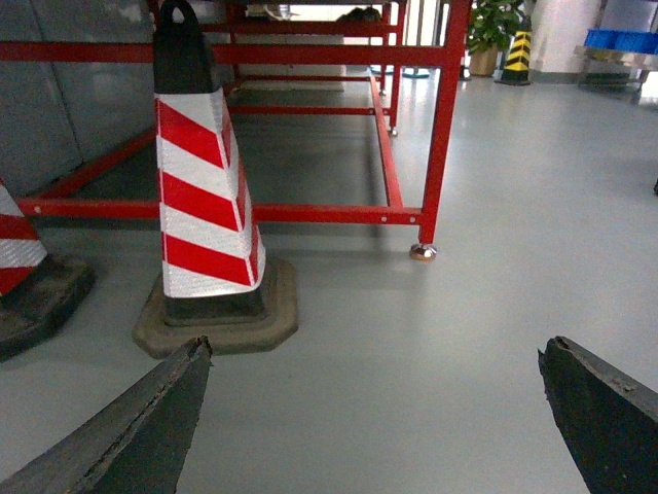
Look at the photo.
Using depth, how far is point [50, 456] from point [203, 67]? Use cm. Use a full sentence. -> From point [50, 456] to point [203, 67] it is 77.5 cm.
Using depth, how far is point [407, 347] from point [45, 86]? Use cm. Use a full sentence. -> From point [407, 347] to point [45, 86] it is 153.6 cm.
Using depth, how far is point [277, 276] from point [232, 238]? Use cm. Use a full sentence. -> From point [277, 276] to point [232, 238] it is 25.4 cm.
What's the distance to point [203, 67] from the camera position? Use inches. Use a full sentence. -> The camera is separated from point [203, 67] by 28.4 in.
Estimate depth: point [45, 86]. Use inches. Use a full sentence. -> Seen from the camera, point [45, 86] lies at a depth of 57.1 in.
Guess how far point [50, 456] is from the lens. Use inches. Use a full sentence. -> From the viewpoint of this photo, point [50, 456] is 2.6 in away.
